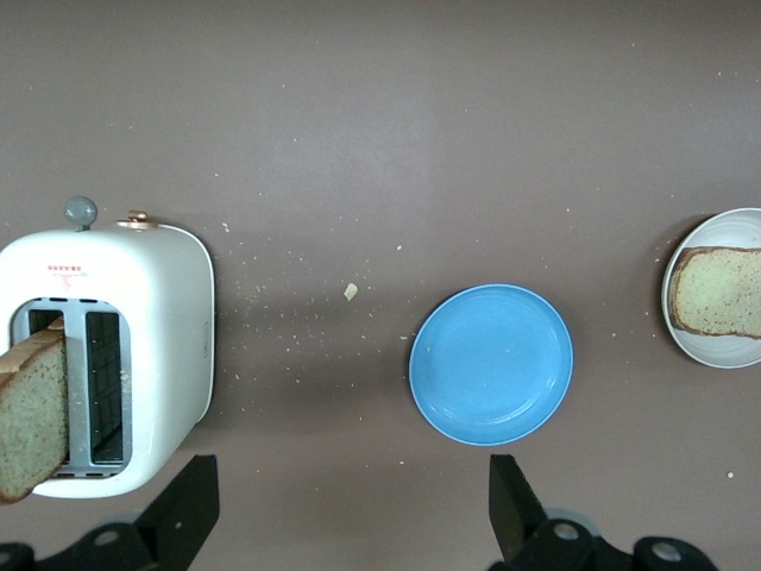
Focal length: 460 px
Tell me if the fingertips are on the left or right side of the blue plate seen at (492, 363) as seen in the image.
Left

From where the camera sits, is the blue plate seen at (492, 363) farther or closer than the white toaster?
Farther

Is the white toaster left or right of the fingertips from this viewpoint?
Left

